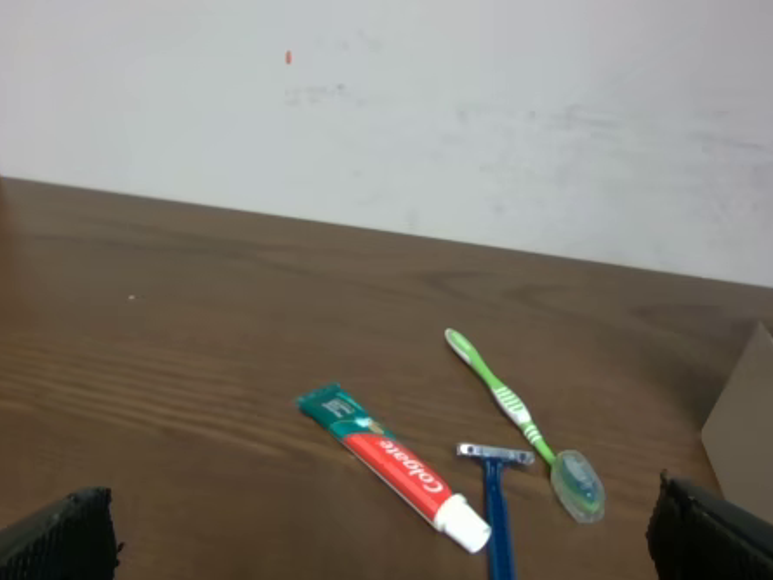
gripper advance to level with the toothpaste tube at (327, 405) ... 221 mm.
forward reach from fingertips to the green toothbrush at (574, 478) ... 171 mm.
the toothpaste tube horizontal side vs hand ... Left.
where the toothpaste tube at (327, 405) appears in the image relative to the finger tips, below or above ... Above.
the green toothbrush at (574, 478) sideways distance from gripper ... Right by 112 mm.
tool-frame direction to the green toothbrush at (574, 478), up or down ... Down.
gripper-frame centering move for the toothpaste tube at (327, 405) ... Left by 29 mm, then down by 135 mm.
